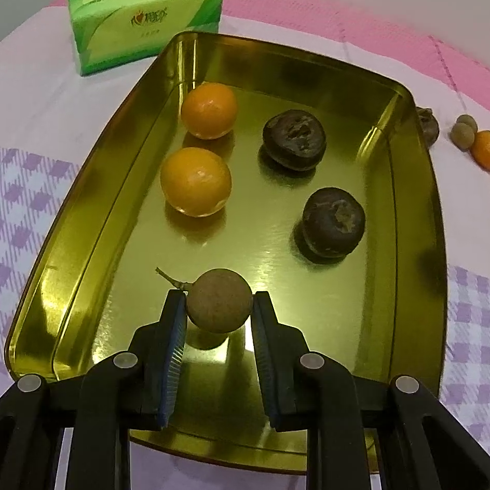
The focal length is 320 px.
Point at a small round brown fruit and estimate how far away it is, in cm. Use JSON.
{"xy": [218, 299], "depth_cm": 10.8}
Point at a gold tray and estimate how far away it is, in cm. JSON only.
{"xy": [418, 156], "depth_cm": 16.5}
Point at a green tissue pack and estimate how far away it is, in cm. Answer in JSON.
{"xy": [143, 16], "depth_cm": 22.1}
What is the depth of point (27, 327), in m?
0.108
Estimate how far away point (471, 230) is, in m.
0.188
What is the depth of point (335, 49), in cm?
29.0
